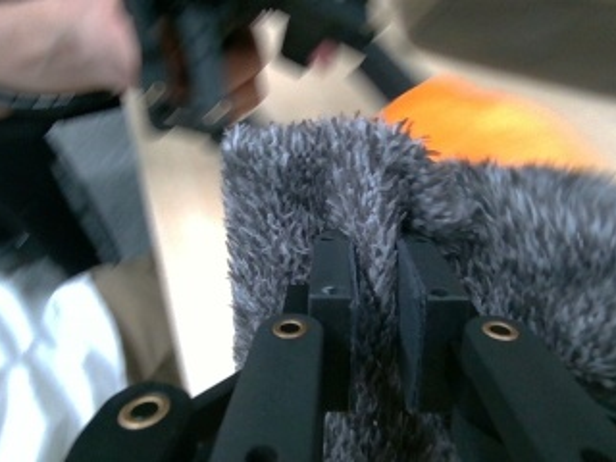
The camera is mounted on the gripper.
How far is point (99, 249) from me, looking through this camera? About 528 millimetres from the camera.
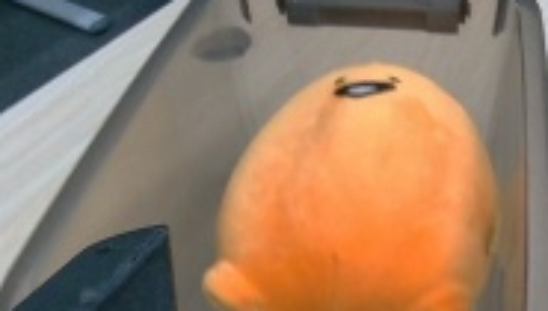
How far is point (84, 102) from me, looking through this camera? About 507 millimetres from the camera.
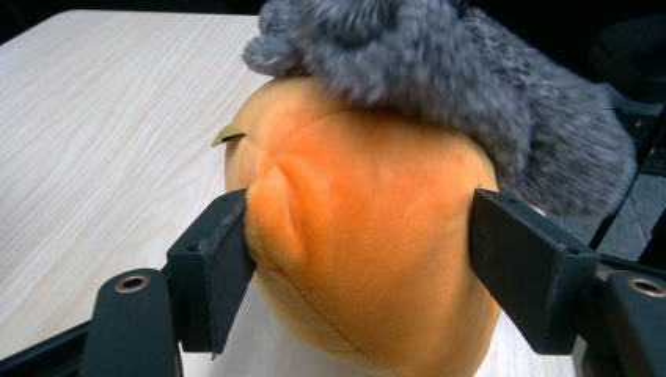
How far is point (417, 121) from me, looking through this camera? About 92 millimetres from the camera.
